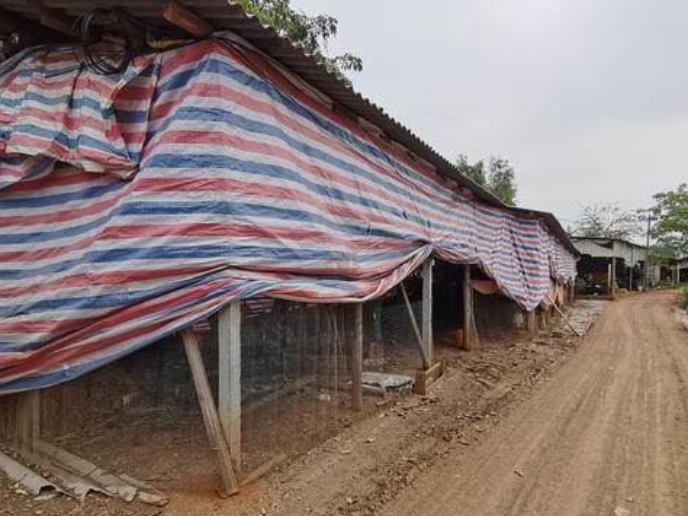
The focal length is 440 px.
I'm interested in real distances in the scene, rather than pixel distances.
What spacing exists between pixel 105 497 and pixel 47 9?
3841mm

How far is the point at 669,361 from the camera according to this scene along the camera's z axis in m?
8.73

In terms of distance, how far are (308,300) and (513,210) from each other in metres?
10.0

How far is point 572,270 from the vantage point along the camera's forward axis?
21.1 metres

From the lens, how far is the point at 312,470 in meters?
3.91

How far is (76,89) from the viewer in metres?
3.98

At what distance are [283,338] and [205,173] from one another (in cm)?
197

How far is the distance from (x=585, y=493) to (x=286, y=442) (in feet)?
9.19

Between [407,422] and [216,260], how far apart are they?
10.3 feet

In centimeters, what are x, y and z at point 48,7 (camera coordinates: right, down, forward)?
(-229, -196, 378)

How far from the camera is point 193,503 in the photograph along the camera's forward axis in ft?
10.8

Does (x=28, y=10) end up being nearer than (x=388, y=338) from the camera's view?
Yes

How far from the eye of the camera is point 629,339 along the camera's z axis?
1149cm

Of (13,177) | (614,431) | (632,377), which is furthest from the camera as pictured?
(632,377)

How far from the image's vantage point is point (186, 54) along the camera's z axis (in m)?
3.83

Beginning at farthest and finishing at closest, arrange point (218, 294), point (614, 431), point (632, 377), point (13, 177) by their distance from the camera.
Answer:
point (632, 377)
point (614, 431)
point (13, 177)
point (218, 294)

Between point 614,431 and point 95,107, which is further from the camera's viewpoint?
point 614,431

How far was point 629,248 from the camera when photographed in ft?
93.7

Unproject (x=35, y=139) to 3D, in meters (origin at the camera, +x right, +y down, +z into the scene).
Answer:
(-2.45, -0.94, 3.82)

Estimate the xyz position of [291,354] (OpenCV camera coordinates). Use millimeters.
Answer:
(-559, 1072, 4824)

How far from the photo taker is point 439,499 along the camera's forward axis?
3543mm

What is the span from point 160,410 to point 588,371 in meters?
7.48

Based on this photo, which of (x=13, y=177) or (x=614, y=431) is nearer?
(x=13, y=177)
